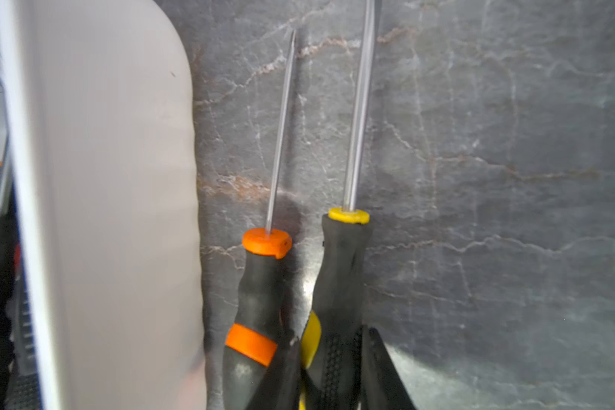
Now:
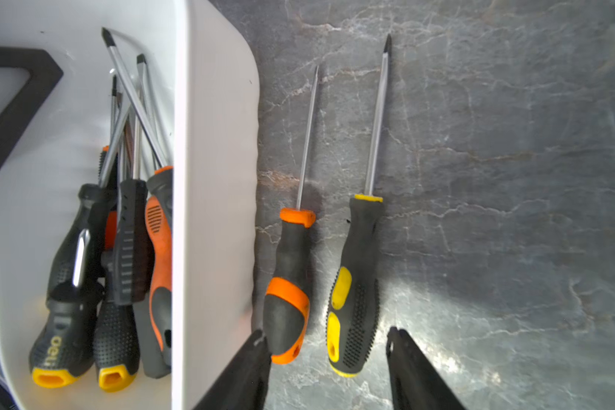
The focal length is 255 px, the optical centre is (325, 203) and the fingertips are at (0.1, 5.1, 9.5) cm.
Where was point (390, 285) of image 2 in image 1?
[388, 333]
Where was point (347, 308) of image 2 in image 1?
[315, 368]
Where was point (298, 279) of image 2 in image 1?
[267, 327]
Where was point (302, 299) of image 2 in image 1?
[272, 354]
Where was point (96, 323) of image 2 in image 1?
[6, 391]
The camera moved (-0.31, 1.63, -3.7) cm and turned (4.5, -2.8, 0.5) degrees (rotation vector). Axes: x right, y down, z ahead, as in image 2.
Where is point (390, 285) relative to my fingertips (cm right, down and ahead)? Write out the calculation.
Match in image 1: (388, 333)
Lens distortion: small
With the camera's turn undone = (388, 333) rotated by (-4.5, 2.8, -0.5) degrees = (406, 361)
Shift in y = 361 − 285 = 76 px
Pixels from centre = 361 − 203 = 158 px
Depth = (focal length × move down − pixels from centre × move ahead) / shift = (255 × 1.63 − 158 × (-3.7)) / 76 = (415.65 − (-584.6)) / 76 = 1000.25 / 76 = 13.2 cm
Right of the camera ≈ 3.4 cm
Down from the camera ≈ 4.0 cm
Offset = (right, down, depth) − fingertips = (3.4, 4.0, 13.2) − (0.1, 5.1, 9.5) = (3.3, -1.1, 3.7) cm
Between the fingers? no
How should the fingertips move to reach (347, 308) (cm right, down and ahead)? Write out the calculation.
Match in image 1: (315, 368)
Lens distortion: small
With the camera's turn undone = (315, 368) rotated by (-4.5, 2.8, -0.5) degrees = (329, 398)
Shift in y = 398 − 308 = 90 px
Pixels from centre = 398 − 203 = 195 px
Depth = (focal length × move down − pixels from centre × move ahead) / shift = (255 × 1.63 − 195 × (-3.7)) / 90 = (415.65 − (-721.5)) / 90 = 1137.15 / 90 = 12.6 cm
Right of the camera ≈ 1.1 cm
Down from the camera ≈ 4.9 cm
Offset = (right, down, depth) − fingertips = (1.1, 4.9, 12.6) − (0.1, 5.1, 9.5) = (1.0, -0.2, 3.1) cm
Between the fingers? no
